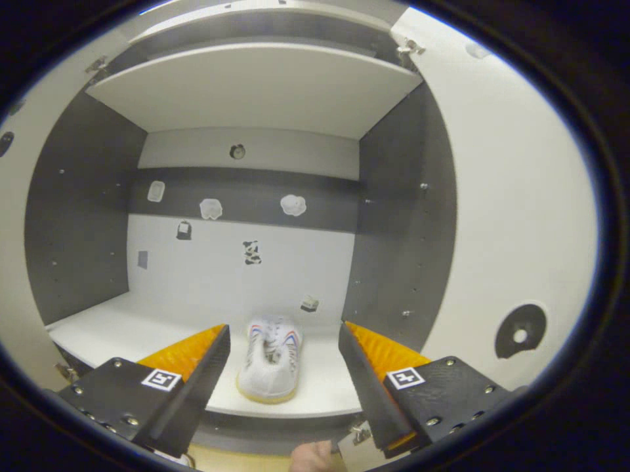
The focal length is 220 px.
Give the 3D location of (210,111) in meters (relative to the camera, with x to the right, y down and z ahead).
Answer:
(-0.189, -0.276, 0.301)

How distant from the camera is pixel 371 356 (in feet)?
0.318

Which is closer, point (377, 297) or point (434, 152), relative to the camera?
point (434, 152)

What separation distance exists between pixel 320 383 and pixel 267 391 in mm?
83

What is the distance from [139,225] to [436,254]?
523mm

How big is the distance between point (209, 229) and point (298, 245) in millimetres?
180

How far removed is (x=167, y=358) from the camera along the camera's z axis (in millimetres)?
72

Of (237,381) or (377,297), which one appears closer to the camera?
(237,381)

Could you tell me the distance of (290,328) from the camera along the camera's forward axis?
282 millimetres

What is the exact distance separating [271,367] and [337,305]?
0.279 metres

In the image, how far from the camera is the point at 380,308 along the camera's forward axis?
0.886 ft

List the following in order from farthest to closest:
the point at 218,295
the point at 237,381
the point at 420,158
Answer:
the point at 218,295 > the point at 420,158 > the point at 237,381

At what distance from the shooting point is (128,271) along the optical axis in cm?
33.6

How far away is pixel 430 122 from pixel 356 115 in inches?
7.46

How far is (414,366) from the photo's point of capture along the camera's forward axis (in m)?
0.078

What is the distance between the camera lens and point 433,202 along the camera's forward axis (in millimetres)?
184

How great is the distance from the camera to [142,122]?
27.3cm

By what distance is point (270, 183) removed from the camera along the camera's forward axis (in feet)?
1.288

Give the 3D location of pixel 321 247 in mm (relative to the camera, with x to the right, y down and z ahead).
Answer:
(14, 26, 412)

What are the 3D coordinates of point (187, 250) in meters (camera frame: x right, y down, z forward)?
(-0.256, 0.032, 0.368)

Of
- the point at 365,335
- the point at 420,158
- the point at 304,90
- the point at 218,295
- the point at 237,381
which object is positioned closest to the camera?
the point at 365,335

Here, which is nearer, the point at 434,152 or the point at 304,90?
the point at 434,152

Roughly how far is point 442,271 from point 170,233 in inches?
18.03
